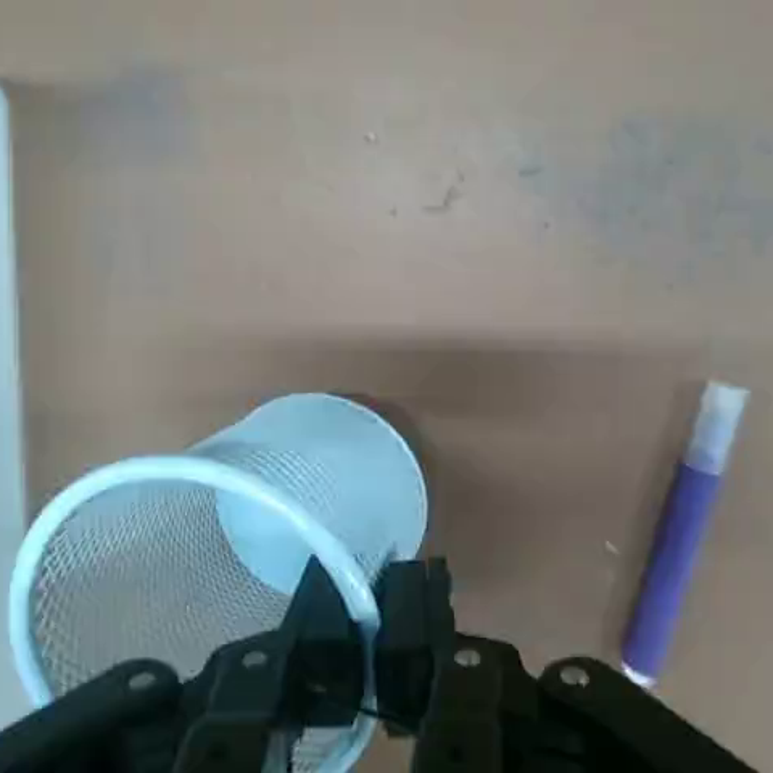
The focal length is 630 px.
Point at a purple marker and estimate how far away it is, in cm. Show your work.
Pixel: (680, 538)
Endpoints: (657, 525), (701, 539)
Span in the image = sqrt((701 - 657)**2 + (539 - 525)**2) = 46 px
Real span ~ 1.8 cm
Distance = focal length * real span / span in the image = 630 * 1.8 / 46 = 24.7 cm
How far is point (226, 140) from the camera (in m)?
0.236
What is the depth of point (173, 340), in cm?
25.1
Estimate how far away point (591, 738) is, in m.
0.092
